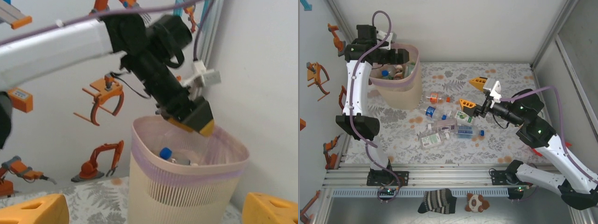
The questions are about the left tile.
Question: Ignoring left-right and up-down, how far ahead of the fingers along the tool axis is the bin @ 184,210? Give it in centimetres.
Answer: 29.6

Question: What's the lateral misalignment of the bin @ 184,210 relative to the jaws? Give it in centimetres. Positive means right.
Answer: 6.3

